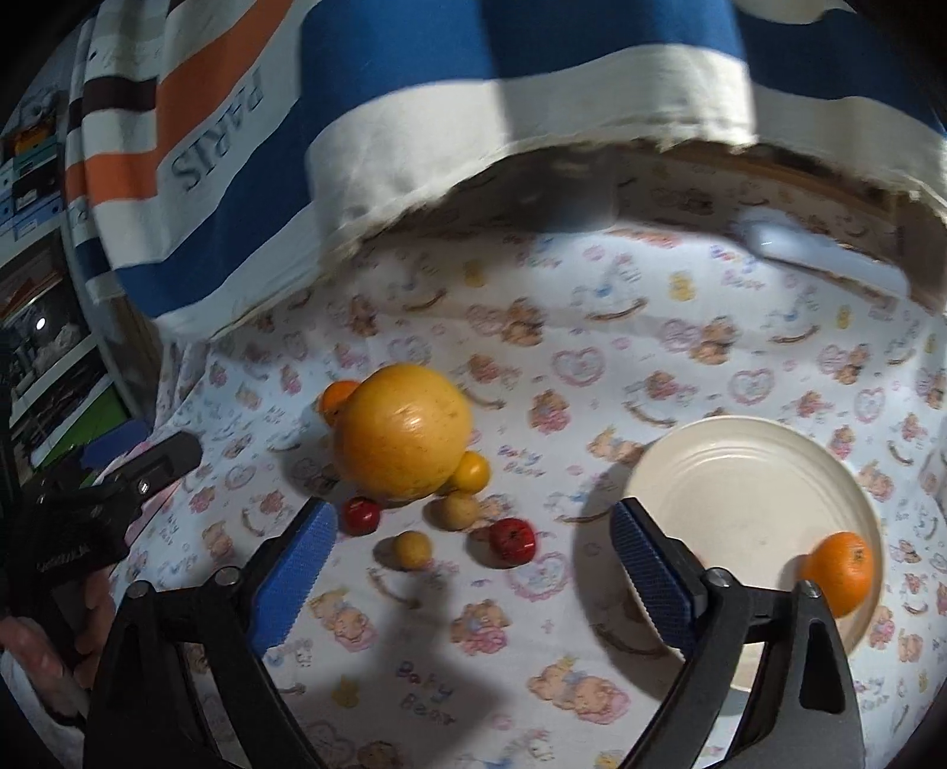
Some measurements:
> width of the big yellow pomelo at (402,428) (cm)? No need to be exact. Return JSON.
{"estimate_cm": 7}
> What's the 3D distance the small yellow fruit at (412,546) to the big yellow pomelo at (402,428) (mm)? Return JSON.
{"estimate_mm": 67}
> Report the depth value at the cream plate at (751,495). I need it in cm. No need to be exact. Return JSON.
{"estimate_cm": 18}
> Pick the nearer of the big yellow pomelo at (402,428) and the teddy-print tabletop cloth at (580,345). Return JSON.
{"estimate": "big yellow pomelo"}
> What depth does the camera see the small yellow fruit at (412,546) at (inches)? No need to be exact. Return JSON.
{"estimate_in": 7}
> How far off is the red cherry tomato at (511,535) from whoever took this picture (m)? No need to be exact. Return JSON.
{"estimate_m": 0.19}
